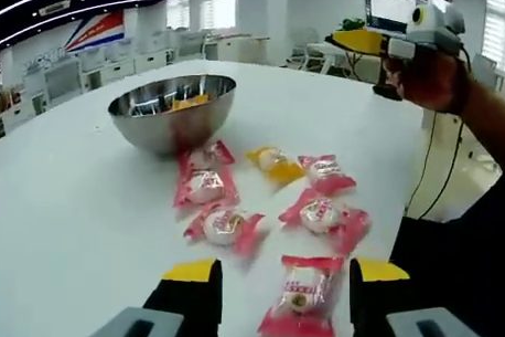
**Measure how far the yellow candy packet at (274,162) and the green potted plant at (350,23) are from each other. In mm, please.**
2843 mm.

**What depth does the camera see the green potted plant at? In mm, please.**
2508 mm.

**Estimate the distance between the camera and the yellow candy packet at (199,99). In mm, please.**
367 mm.

